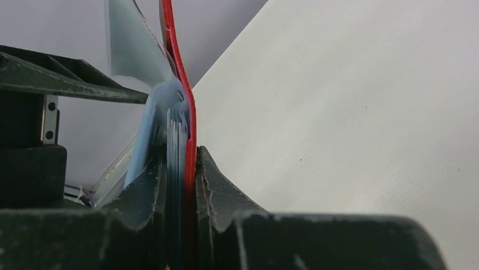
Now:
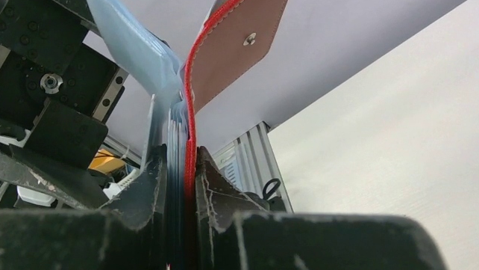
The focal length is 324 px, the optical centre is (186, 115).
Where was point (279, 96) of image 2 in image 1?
hidden
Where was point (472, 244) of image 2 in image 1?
[354, 168]
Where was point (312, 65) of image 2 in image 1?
[193, 40]
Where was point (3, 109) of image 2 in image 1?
moved
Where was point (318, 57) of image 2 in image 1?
[197, 31]
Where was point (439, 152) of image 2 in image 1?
[315, 95]
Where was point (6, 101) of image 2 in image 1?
moved
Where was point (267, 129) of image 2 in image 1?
hidden
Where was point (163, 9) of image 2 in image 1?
[18, 9]
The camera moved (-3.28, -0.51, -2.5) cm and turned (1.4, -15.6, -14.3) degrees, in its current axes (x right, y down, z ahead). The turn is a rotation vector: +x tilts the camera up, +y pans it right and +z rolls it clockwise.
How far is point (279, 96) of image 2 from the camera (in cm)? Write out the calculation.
Same point in image 1: hidden, so can't triangulate
Estimated depth ≈ 72.9 cm
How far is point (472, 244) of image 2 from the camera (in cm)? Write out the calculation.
Same point in image 1: (354, 168)
Lens distortion: small
Without the rotation = (354, 168) rotated by (-1.4, 15.6, 14.3) degrees = (463, 249)
Disparity in x = 463 - 472 = -9 px, too small to triangulate
Estimated depth ≈ 37.0 cm
